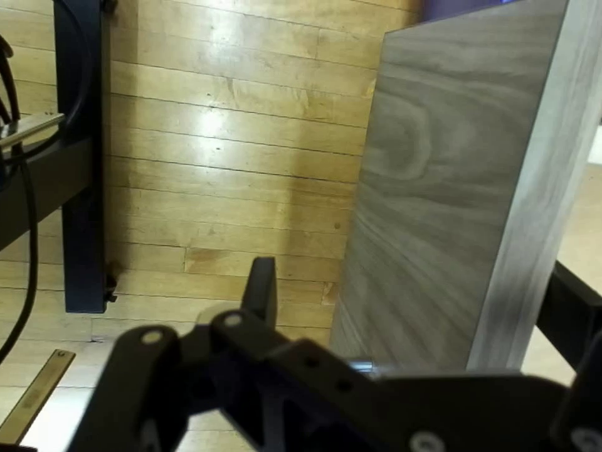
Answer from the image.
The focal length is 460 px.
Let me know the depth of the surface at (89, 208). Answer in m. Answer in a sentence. The depth of the surface at (89, 208) is 0.859 meters.
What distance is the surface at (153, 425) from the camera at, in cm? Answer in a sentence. The camera sees the surface at (153, 425) at a depth of 8.8 centimeters.
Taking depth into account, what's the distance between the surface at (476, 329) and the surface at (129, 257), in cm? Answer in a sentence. The distance of the surface at (476, 329) from the surface at (129, 257) is about 95.8 centimeters.
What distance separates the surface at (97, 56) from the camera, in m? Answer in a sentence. Along the camera's viewing axis, the surface at (97, 56) is 0.814 meters out.
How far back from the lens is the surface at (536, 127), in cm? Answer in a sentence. In this image, the depth of the surface at (536, 127) is roughly 12.4 centimeters.
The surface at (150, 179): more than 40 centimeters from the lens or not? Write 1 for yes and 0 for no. 1
